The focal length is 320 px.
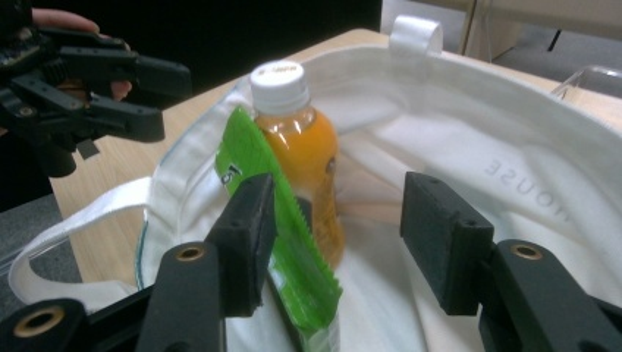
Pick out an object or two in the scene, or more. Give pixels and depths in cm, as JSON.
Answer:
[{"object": "bottle", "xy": [301, 147], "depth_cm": 17.7}, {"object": "green packet", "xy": [294, 242], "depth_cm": 11.9}]

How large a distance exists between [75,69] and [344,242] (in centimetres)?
23.9

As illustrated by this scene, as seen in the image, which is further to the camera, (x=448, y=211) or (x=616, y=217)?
(x=616, y=217)

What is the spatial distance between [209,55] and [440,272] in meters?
1.261

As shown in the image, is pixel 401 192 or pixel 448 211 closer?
pixel 448 211

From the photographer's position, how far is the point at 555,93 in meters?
0.290

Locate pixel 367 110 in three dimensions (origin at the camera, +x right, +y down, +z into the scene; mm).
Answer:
(45, -52, 250)

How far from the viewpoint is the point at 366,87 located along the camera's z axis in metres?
0.233

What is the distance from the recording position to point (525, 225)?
201 millimetres

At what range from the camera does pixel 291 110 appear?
0.168 m

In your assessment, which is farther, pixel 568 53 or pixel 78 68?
pixel 568 53

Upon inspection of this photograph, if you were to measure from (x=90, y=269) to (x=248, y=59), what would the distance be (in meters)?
1.146

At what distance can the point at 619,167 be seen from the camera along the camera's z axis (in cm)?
12.7

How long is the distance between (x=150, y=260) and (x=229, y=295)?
11.6 centimetres

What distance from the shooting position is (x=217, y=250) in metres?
0.066

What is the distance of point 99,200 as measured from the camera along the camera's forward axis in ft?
0.643

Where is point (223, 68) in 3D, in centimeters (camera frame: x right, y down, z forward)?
(-33.8, -42.1, 123.8)

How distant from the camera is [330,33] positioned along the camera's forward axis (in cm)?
149.5
